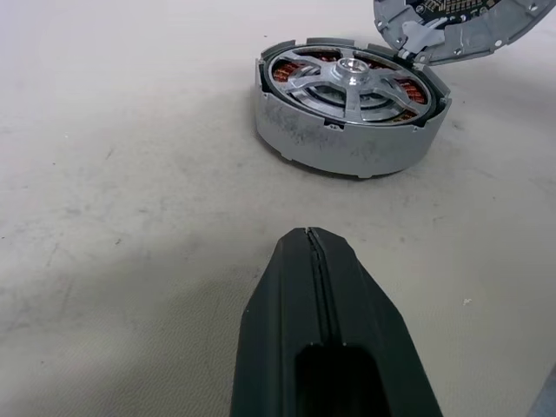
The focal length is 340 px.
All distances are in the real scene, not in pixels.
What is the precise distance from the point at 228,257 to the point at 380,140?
0.077m

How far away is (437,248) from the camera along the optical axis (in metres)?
0.128

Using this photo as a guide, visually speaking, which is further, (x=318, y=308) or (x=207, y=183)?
(x=207, y=183)

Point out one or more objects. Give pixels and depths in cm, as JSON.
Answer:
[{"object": "housing", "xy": [351, 105], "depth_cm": 14.5}]

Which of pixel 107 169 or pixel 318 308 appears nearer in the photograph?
pixel 318 308

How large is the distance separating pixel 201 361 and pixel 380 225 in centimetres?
8.2

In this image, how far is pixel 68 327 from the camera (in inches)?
3.71

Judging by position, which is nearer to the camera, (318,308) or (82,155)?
(318,308)

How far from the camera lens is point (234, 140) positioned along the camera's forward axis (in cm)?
16.7

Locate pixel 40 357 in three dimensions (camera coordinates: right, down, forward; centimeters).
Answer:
(-6.1, 3.8, 8.8)

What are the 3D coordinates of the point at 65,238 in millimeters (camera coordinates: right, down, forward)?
(-72, 10, 115)

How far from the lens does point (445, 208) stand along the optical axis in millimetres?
146

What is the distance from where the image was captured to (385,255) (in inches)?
4.83

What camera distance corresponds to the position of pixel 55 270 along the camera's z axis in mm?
106

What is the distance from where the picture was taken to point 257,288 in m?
0.080

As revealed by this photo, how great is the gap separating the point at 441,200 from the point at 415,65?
0.076m

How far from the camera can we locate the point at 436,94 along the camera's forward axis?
0.546 ft

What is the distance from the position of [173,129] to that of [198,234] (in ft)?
0.232
